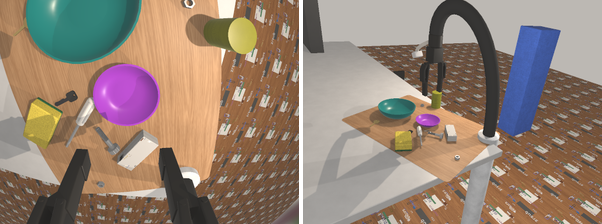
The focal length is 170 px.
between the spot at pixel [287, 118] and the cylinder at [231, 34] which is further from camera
spot at pixel [287, 118]
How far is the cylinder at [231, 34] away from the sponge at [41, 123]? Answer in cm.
33.2
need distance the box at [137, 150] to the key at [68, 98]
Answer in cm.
16.1
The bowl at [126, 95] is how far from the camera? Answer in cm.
27.9
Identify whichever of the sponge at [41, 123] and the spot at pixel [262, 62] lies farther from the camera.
spot at pixel [262, 62]
